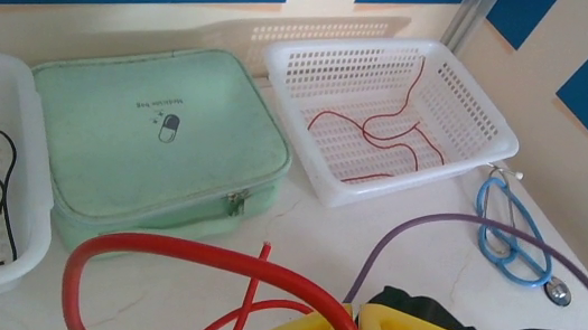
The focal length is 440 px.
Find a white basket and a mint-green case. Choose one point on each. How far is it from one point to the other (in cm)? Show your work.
White basket: pixel (355, 78), depth ≈ 74.2 cm
Mint-green case: pixel (166, 142), depth ≈ 49.0 cm
Offset across the image ≈ 24.6 cm
Depth offset = 74.2 - 49.0 = 25.2 cm
Total distance = √(offset across the image² + depth offset²) = √(24.6² + 25.2²) = 35.2 cm
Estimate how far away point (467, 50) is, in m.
0.908
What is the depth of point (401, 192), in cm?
67.8
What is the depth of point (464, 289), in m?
0.611
